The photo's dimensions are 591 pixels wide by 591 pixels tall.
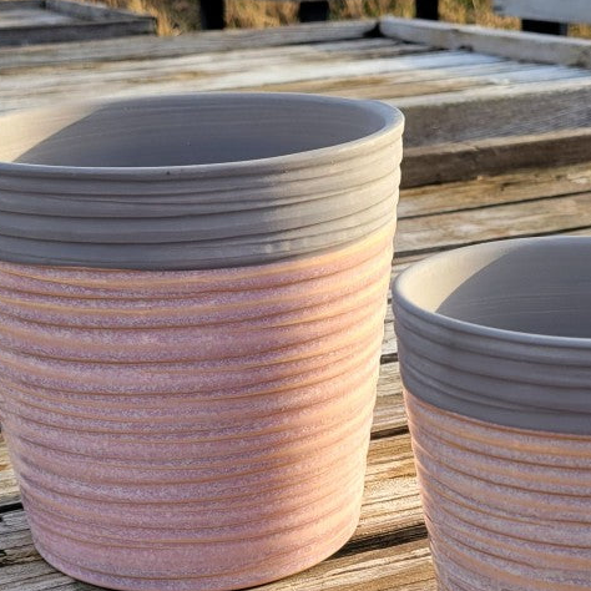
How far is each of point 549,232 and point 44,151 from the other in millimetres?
1049

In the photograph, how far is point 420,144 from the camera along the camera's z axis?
2480 millimetres

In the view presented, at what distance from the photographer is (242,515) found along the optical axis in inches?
38.6

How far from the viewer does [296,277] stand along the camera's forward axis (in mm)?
932

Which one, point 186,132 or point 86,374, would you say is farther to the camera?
point 186,132

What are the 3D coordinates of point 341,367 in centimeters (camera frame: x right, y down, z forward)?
(3, 5, 99)

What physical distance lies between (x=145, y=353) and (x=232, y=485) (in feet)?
0.42

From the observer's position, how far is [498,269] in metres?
0.91

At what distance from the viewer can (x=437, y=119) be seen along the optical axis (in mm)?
2474

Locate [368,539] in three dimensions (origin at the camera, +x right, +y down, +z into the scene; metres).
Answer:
(0.06, 0.21, 1.09)

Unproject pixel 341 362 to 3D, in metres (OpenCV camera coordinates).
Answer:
(0.03, 0.05, 0.99)

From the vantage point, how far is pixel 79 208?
2.93ft

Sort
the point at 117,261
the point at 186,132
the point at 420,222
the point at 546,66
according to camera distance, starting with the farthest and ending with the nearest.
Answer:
the point at 546,66, the point at 420,222, the point at 186,132, the point at 117,261

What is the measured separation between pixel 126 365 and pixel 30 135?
0.28 m

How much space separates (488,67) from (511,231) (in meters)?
1.22

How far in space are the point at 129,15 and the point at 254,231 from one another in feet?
10.8

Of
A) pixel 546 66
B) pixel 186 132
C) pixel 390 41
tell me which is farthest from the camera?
pixel 390 41

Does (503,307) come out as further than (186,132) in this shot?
No

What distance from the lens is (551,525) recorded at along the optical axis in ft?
2.48

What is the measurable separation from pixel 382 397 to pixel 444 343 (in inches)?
26.7

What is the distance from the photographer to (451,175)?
7.82 feet

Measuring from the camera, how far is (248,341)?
0.93 meters

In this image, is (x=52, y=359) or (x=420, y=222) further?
(x=420, y=222)
